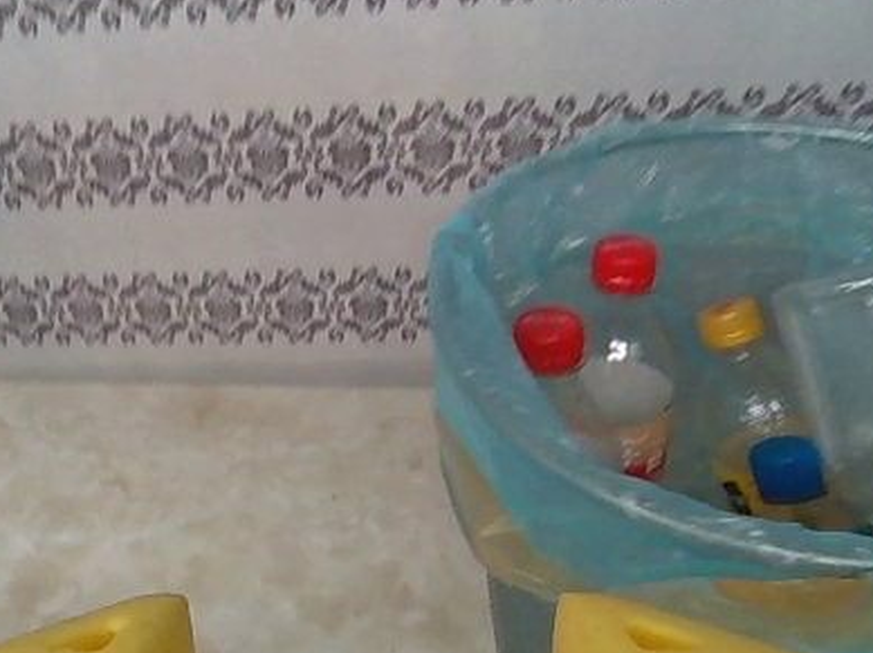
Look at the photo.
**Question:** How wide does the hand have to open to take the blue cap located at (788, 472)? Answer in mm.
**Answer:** about 30 millimetres

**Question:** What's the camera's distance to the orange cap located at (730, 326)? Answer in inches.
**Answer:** about 17.6 inches

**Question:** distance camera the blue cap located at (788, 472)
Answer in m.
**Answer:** about 0.401 metres

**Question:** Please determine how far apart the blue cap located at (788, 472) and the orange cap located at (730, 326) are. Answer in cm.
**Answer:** about 8.0 centimetres

